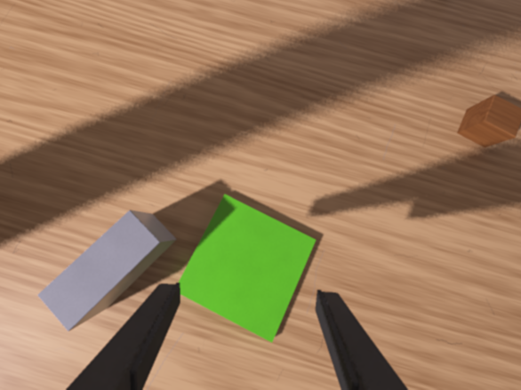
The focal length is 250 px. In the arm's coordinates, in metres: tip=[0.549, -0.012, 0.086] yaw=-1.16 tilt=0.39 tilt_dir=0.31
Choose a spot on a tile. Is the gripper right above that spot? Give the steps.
Tile: at (246, 267)
Going straight down, the gripper lands at: (245, 272)
Gap right in the picture ≈ 0.000 m
Gap up in the picture ≈ 0.003 m
Picture right, in the arm's axes = (cos(yaw), sin(yaw)) = (cos(-1.16), sin(-1.16)) = (0.399, -0.917)
Picture up, in the arm's axes = (-sin(yaw), cos(yaw)) = (0.917, 0.399)
Move = gap right · picture right + gap up · picture up = 0.000 · (0.399, -0.917) + 0.003 · (0.917, 0.399) = (0.003, 0.001) m
Target = tip + move = (0.549, -0.012) + (0.003, 0.001) = (0.552, -0.011) m
Length of the move = √(0.003² + 0.001²) = 0.003 m
Lined up (within 0.02 m)? 0.003 < 0.02, so yes
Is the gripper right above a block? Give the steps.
Block: at (106, 268)
Going straight down, the gripper lands at: (245, 272)
Gap right in the picture ≈ -0.078 m
Gap up in the picture ≈ 0.004 m
Picture right, in the arm's axes = (cos(yaw), sin(yaw)) = (cos(-1.16), sin(-1.16)) = (0.399, -0.917)
Picture up, in the arm's axes = (-sin(yaw), cos(yaw)) = (0.917, 0.399)
Move = gap right · picture right + gap up · picture up = -0.078 · (0.399, -0.917) + 0.004 · (0.917, 0.399) = (-0.027, 0.073) m
Target = tip + move = (0.549, -0.012) + (-0.027, 0.073) = (0.522, 0.061) m
Length of the move = √((-0.027)² + 0.073²) = 0.078 m
Lined up (within 0.02 m)? 0.078 ≥ 0.02, so no
